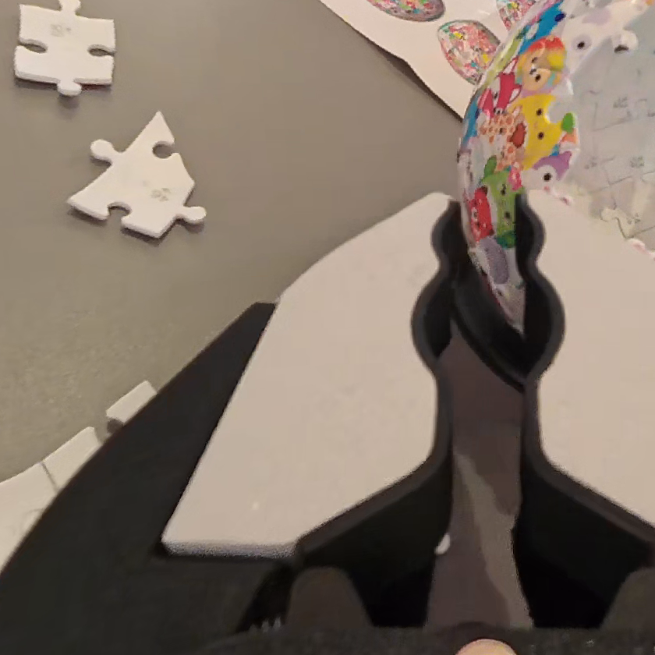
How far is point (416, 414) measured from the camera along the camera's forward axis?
0.256 ft

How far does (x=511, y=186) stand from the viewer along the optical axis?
13.7 centimetres

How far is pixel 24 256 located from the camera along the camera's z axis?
0.180 meters

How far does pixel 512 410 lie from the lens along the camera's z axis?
0.195 meters

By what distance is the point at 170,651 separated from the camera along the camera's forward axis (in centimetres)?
6.4

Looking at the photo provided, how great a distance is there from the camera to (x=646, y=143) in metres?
0.204

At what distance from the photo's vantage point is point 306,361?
8.9cm

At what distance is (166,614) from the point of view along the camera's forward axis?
67 millimetres
